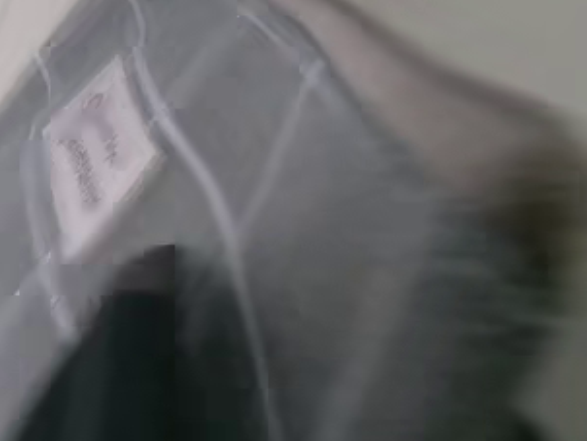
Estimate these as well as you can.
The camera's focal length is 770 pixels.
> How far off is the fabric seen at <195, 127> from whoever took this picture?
about 13.5 cm
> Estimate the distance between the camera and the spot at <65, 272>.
about 13.9 cm
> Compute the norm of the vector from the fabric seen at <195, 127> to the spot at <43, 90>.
about 9.4 cm
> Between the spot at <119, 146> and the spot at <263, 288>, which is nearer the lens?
the spot at <263, 288>
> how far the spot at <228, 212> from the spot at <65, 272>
about 4.6 cm
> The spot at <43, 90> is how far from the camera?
about 21.0 cm
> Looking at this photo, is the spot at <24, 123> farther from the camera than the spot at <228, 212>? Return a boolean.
true
